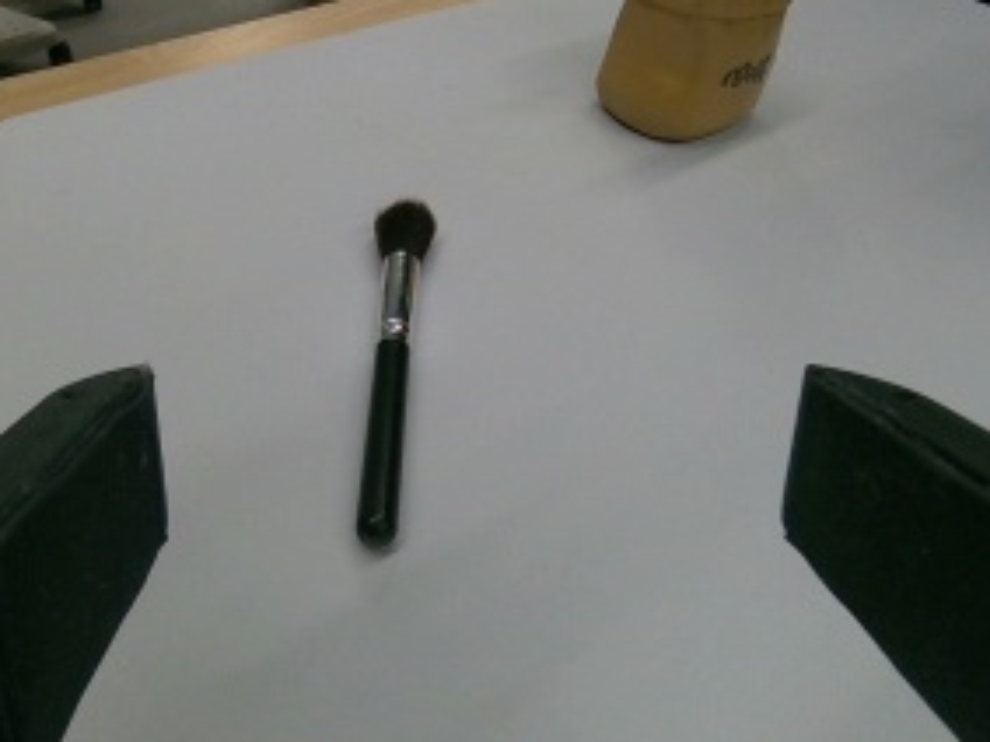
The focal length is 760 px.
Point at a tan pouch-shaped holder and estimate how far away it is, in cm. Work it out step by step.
Position in the image: (701, 33)
Endpoints: (624, 6), (773, 56)
Span in the image = √((773 − 624)² + (56 − 6)²) = 157 px
Actual span ≈ 7.3 cm
Depth = focal length × actual span / span in the image = 760 × 7.3 / 157 = 35.3 cm
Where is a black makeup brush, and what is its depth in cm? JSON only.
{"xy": [390, 376], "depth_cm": 24.3}
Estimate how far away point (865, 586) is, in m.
0.082
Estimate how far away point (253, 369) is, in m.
0.259
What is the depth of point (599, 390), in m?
0.254
